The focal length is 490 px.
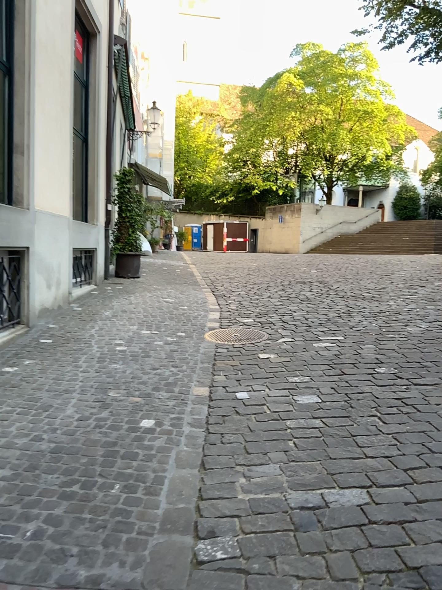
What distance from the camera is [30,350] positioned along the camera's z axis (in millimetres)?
4484

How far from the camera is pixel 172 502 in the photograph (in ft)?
7.35

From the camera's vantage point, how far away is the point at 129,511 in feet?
7.07

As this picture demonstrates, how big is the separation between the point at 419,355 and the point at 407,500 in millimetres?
2538

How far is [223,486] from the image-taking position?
238cm

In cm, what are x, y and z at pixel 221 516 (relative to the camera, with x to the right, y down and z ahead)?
(0, 99, 215)

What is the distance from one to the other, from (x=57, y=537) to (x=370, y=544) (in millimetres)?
1271

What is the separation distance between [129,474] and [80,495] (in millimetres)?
266

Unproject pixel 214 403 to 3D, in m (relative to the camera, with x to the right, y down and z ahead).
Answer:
(-0.04, 0.80, 3.42)

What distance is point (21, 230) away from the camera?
4.61m

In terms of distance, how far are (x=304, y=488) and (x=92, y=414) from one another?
146 cm

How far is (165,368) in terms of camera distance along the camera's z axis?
4.12 meters

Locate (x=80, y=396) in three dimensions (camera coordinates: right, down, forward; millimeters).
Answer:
(-984, 760, 3461)

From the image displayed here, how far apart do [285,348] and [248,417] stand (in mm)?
1709

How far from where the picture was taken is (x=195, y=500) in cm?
227

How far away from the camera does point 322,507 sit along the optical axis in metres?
2.22

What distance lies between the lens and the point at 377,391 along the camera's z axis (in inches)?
146
